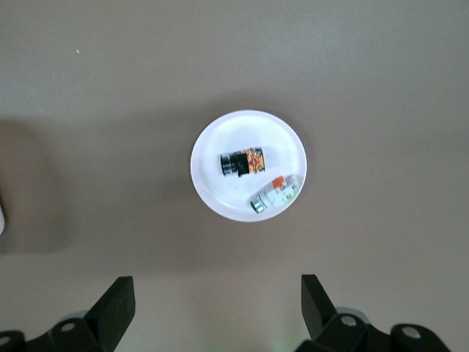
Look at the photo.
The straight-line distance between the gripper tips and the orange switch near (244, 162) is 11 in.
